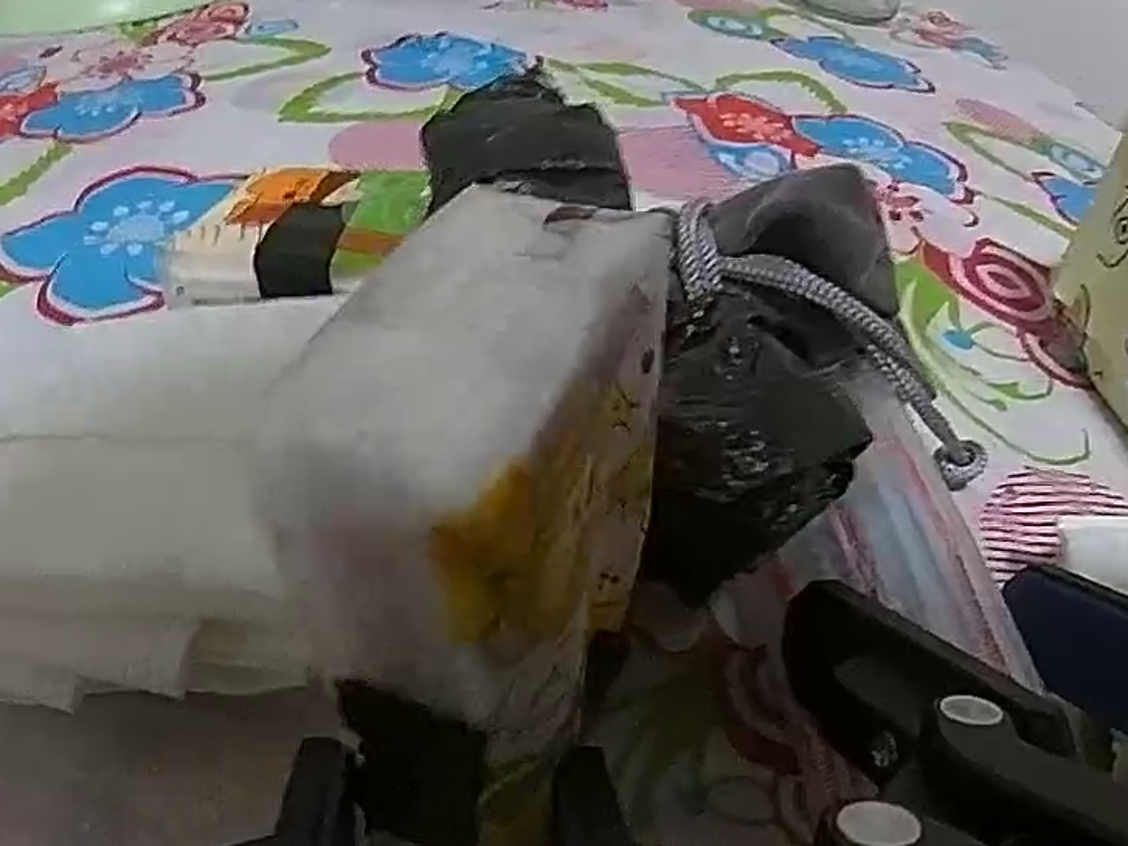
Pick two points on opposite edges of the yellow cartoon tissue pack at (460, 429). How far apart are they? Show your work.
Actual size: about 7.9 cm
Edges: (398, 837), (497, 190)
Apparent size = sqrt((497 - 398)^2 + (837 - 190)^2) = 655 px
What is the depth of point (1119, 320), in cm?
19.5
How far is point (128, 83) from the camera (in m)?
0.348
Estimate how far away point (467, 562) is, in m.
0.081
